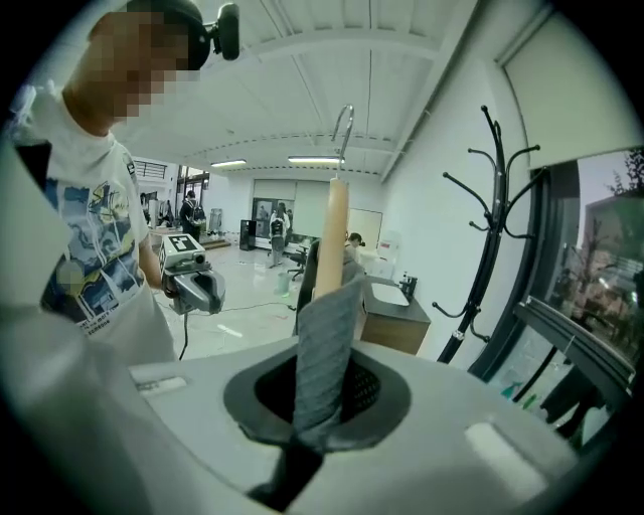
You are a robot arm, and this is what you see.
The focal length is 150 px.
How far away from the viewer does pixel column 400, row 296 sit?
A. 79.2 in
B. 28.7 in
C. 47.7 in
C. 47.7 in
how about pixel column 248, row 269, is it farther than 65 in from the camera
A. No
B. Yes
B. Yes
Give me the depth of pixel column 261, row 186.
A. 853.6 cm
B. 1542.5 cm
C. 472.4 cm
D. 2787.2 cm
C. 472.4 cm
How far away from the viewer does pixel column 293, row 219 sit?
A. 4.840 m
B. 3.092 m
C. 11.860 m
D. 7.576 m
A. 4.840 m
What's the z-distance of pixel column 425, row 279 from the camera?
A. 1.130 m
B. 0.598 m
A. 1.130 m
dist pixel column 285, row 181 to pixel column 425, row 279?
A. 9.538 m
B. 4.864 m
B. 4.864 m
